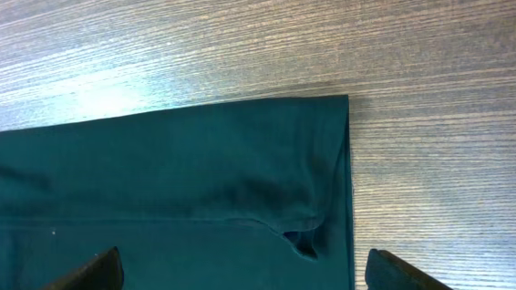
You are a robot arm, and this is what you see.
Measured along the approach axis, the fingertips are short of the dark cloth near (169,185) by 15.6 cm.
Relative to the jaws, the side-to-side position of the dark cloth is 7.4 cm left.
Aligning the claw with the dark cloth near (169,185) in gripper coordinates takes 7.4 cm left and 6.4 cm down.
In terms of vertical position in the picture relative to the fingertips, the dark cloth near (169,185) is further up.
